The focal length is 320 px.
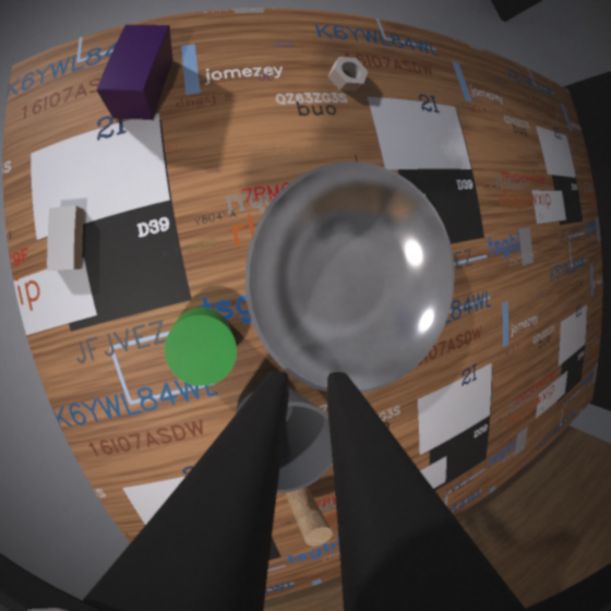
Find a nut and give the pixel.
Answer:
[349,68]

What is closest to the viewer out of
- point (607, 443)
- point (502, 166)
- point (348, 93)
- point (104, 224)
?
point (104, 224)

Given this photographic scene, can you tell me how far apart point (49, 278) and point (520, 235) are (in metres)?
0.539

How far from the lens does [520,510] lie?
443 mm

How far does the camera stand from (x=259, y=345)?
0.882 ft

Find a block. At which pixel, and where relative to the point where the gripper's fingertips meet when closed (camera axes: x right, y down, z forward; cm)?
(64, 238), offset (-18.8, -8.2, 8.0)

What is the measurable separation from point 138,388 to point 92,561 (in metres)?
1.430

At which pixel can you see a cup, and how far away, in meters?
(300, 441), 0.251 meters

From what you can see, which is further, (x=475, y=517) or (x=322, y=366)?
(x=475, y=517)

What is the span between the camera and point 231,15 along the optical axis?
217 mm

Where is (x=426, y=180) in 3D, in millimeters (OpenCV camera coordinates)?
(127, -132, 300)

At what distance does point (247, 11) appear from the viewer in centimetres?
22.1

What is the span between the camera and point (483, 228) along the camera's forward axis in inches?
13.08

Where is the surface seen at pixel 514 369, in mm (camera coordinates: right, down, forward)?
(302, 92, 383)

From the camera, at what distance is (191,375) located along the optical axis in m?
0.212

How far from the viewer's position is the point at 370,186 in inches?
10.04

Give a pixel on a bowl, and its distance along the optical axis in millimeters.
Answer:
[349,276], 282 millimeters

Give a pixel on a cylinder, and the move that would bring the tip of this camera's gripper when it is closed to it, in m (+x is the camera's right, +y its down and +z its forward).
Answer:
[201, 347], offset (-0.074, 0.000, 0.100)

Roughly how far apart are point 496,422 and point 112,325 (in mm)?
496

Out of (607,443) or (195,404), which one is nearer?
(195,404)

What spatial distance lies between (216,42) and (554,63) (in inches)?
107.80

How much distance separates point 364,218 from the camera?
276 millimetres
